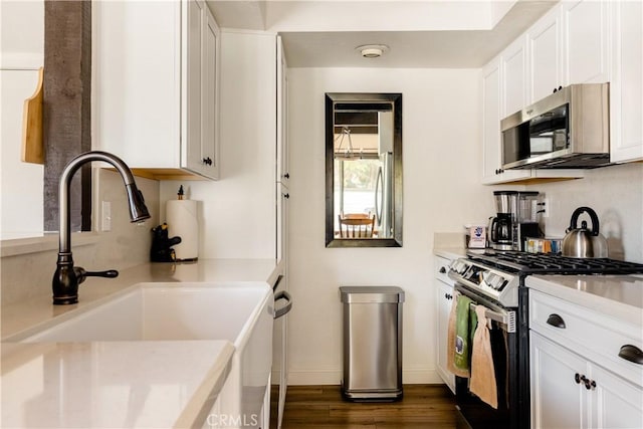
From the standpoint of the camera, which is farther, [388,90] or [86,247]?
[388,90]

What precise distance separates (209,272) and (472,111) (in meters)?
2.32

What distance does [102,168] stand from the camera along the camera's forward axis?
1.70m

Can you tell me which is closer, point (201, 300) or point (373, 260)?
point (201, 300)

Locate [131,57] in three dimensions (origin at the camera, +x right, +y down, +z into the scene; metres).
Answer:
(-0.81, -0.66, 1.73)

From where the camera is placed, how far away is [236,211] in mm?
2357

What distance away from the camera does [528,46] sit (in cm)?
233

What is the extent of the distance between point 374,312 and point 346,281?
0.37 meters

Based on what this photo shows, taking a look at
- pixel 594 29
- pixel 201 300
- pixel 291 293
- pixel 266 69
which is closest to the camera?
pixel 201 300

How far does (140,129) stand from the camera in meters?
1.74

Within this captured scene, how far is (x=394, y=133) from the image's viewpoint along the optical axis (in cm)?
304

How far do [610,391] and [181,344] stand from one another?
1269 millimetres

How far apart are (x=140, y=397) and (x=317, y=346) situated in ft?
8.49

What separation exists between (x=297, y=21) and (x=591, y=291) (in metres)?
2.01

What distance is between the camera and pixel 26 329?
0.88 meters

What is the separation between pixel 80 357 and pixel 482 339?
172cm

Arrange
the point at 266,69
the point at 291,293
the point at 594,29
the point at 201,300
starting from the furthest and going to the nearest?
1. the point at 291,293
2. the point at 266,69
3. the point at 594,29
4. the point at 201,300

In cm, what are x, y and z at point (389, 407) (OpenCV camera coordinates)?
(44, 124, 263)

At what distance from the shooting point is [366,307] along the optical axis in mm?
2738

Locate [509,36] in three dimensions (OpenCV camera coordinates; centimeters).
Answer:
(114, -108, 247)

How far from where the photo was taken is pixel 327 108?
3.00 meters

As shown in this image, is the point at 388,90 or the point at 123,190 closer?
the point at 123,190

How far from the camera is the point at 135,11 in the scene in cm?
173
